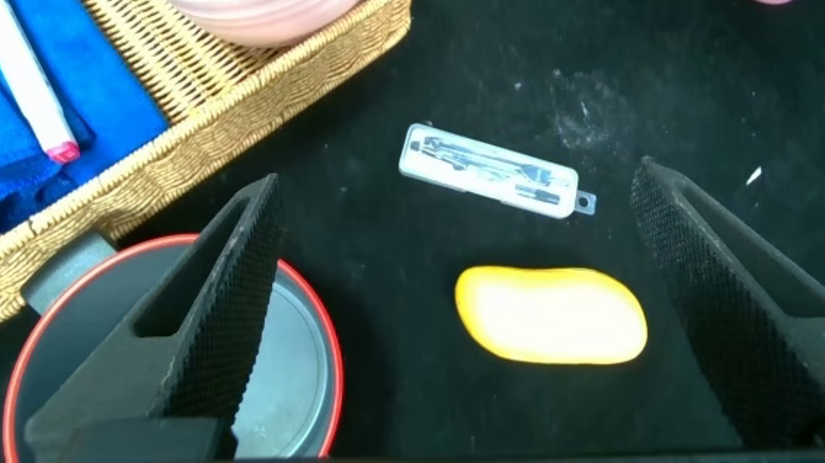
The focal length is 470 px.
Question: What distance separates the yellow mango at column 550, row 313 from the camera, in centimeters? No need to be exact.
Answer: Approximately 27 centimeters.

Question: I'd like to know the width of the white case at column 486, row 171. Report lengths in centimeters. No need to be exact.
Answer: Just about 4 centimeters.

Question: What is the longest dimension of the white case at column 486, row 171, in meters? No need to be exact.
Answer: About 0.14 meters, I think.

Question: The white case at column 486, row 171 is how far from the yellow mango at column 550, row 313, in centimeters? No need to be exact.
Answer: Estimated: 11 centimeters.

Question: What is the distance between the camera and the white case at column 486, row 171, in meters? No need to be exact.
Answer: That's 0.33 meters.

